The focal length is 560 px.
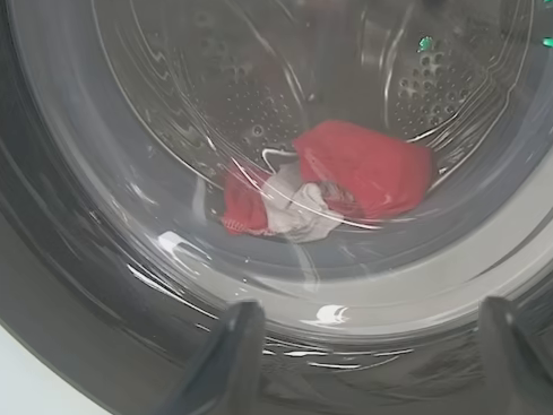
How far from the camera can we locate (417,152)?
365mm

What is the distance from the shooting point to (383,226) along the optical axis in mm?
374

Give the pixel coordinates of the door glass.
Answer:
(327,58)

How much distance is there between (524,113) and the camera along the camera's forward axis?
306 mm

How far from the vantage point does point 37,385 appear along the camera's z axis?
1.413ft

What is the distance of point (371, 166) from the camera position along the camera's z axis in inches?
14.82
